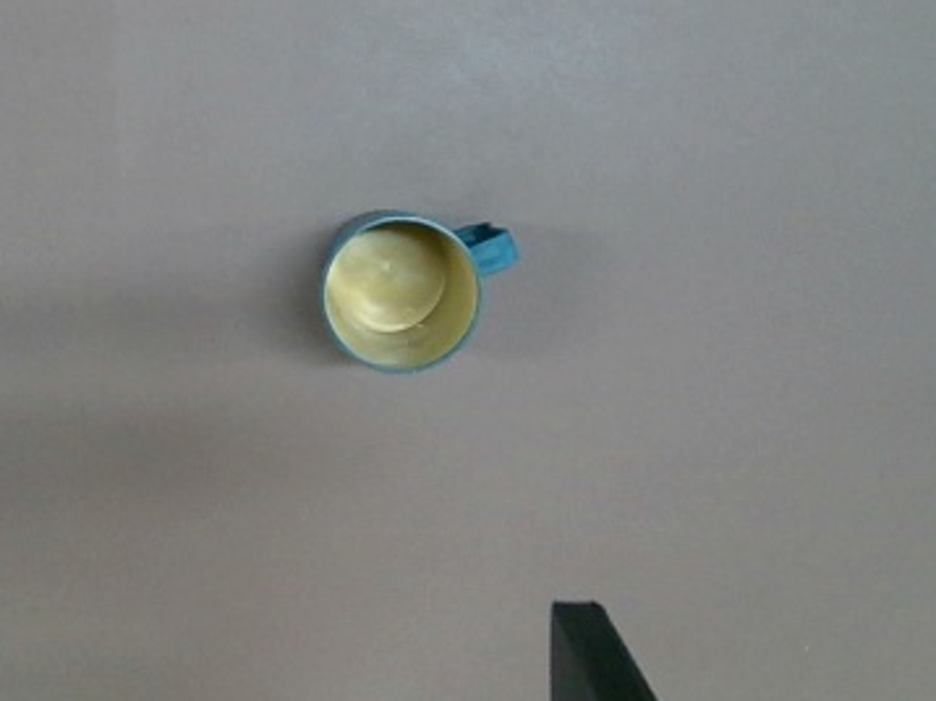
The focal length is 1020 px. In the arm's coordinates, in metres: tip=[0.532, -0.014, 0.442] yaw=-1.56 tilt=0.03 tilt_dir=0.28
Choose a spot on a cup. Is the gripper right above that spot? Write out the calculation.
Cup: at (403, 275)
Going straight down, the gripper lands at: (301, 284)
Offset right in the image ≈ 0.061 m
Offset up in the image ≈ 0.006 m
Image right, in the arm's axes = (cos(yaw), sin(yaw)) = (cos(-1.56), sin(-1.56)) = (0.011, -1.000)
Image up, in the arm's axes = (-sin(yaw), cos(yaw)) = (1.000, 0.011)
Move = offset right × image right + offset up × image up = 0.061 × (0.011, -1.000) + 0.006 × (1.000, 0.011) = (0.007, -0.061) m
Target = tip + move = (0.532, -0.014) + (0.007, -0.061) = (0.539, -0.075) m
Length of the move = √(0.007² + (-0.061)²) = 0.061 m
Lined up (within 0.02 m)? 0.061 ≥ 0.02, so no
